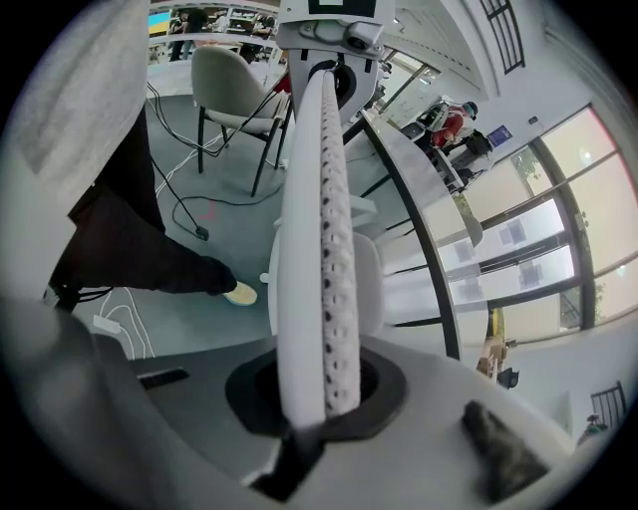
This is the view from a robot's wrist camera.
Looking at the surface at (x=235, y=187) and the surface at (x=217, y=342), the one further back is the surface at (x=235, y=187).
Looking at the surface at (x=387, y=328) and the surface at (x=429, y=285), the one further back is the surface at (x=429, y=285).
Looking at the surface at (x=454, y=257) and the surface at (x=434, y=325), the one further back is the surface at (x=434, y=325).
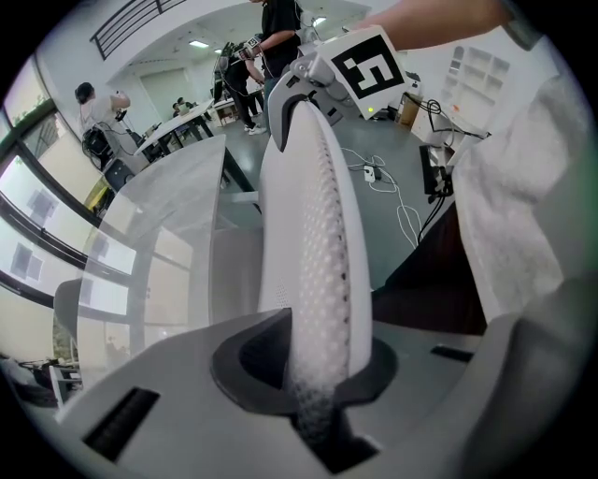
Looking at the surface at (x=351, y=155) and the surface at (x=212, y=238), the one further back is the surface at (x=351, y=155).
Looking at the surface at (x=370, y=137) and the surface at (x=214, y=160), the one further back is the surface at (x=370, y=137).
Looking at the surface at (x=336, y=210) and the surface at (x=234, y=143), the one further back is the surface at (x=234, y=143).
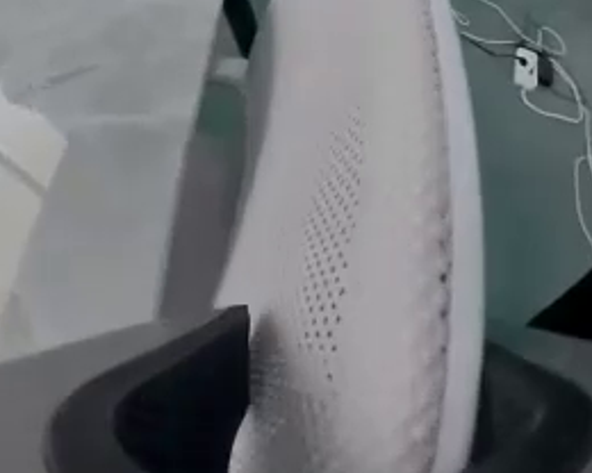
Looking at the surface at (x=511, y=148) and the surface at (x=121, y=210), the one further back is the surface at (x=511, y=148).
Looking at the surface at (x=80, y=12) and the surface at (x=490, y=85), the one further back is the surface at (x=490, y=85).
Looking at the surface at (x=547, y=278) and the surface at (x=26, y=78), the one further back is the surface at (x=547, y=278).
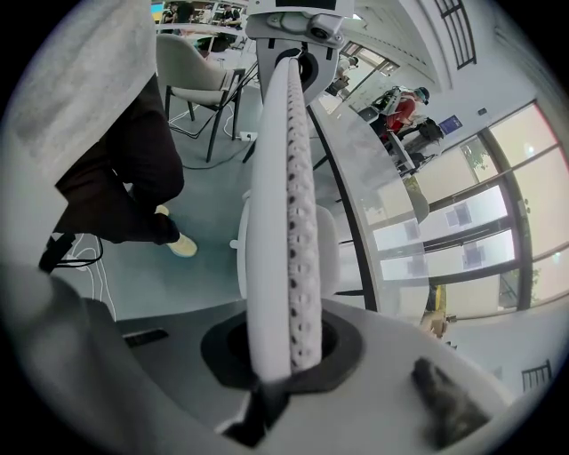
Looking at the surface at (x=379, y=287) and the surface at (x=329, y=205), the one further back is the surface at (x=329, y=205).
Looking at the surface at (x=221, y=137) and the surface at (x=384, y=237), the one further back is the surface at (x=221, y=137).
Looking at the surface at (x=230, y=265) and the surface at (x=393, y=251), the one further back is the surface at (x=230, y=265).
